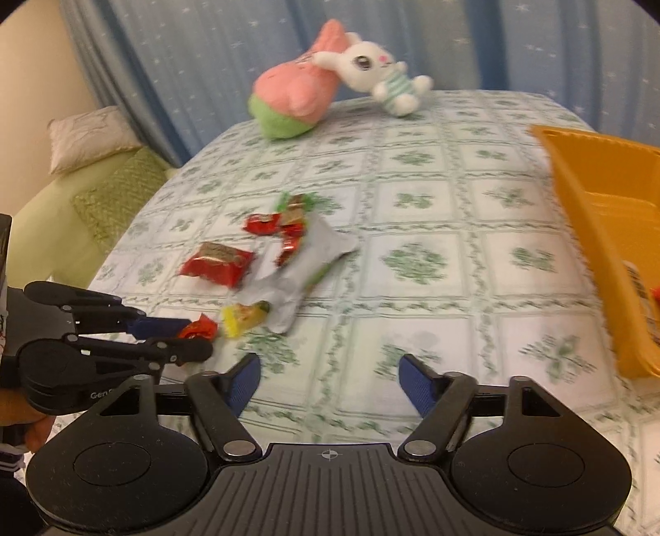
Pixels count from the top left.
Prompt: Work out how far the white rabbit plush is from the camera's viewpoint. Report lengths in cm.
Response: 39.1 centimeters

Prompt: 8 centimeters of clearance, enough for the red candy packet near (223, 265)?
Response: yes

Prompt: What is the distance between the camera and the red candy packet near (223, 265)? Report lengths in cm.
Response: 25.4 centimeters

